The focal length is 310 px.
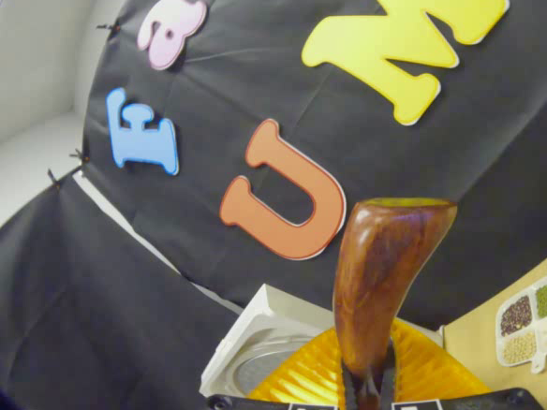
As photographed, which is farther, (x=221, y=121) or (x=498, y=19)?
(x=221, y=121)

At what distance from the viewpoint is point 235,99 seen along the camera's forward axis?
2.144ft

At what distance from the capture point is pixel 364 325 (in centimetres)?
9.0

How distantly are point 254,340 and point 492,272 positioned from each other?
0.54 metres

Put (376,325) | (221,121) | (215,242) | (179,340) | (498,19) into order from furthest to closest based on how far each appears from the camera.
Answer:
1. (179,340)
2. (215,242)
3. (221,121)
4. (498,19)
5. (376,325)

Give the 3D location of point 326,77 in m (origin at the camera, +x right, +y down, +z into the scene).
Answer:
(0.093, -0.294, 0.551)

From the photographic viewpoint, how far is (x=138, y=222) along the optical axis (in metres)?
0.90

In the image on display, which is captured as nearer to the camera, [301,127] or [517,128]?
[517,128]

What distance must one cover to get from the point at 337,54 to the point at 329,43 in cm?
3.5

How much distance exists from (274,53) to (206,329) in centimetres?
85.6

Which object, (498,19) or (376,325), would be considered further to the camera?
(498,19)

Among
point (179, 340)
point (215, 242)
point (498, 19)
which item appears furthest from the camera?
point (179, 340)

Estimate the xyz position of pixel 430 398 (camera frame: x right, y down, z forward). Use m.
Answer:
(0.044, 0.072, 0.067)

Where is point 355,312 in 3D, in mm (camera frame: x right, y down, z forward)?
(25, 40, 89)

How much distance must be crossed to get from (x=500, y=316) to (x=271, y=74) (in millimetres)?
728

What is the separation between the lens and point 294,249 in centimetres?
69.2

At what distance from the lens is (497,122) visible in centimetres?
40.8

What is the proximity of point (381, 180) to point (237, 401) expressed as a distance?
0.55 meters

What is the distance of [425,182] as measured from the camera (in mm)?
520

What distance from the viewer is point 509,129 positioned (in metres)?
0.40

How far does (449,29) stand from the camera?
1.272 ft

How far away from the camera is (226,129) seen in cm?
68.7

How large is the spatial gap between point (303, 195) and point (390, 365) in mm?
568
